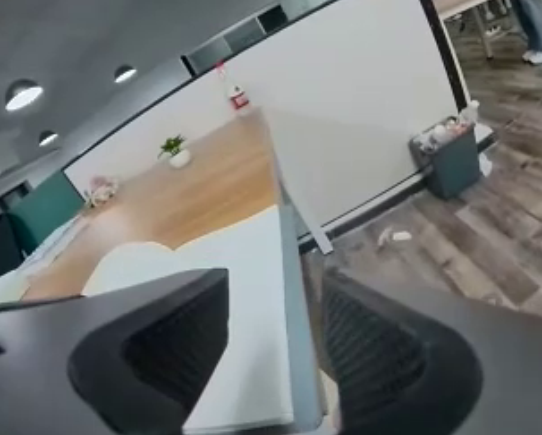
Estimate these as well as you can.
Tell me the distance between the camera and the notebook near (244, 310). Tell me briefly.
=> Looks like 20.4 cm.
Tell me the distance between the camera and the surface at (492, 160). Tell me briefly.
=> Looks like 106.9 cm.
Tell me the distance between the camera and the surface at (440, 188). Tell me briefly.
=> Looks like 106.5 cm.
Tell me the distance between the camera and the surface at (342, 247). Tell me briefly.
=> Looks like 126.6 cm.
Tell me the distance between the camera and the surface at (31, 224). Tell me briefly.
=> Looks like 126.9 cm.
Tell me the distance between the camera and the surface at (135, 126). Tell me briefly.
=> Looks like 98.2 cm.
